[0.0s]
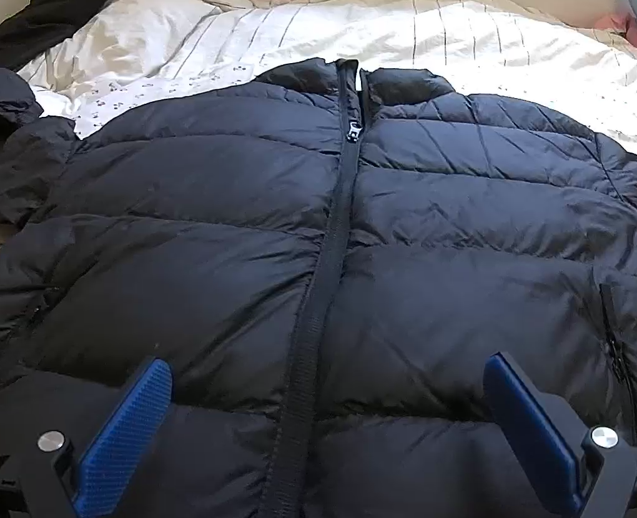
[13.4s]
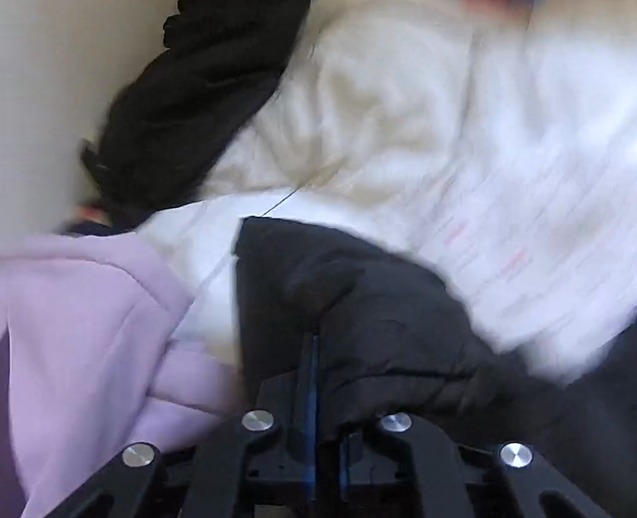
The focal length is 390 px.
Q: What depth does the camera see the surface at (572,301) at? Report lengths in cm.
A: 24.3 cm
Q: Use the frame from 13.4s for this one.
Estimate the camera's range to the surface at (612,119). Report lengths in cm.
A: 32.9 cm
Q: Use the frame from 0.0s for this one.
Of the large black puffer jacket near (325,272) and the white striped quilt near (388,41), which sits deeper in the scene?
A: the white striped quilt
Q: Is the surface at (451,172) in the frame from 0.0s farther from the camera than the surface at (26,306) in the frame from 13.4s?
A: yes
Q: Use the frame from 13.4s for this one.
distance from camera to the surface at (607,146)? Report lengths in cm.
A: 31.5 cm
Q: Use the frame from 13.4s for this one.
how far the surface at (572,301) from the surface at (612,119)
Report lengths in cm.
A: 25.8 cm
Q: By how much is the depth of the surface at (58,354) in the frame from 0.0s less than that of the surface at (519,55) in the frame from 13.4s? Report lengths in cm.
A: 27.6 cm
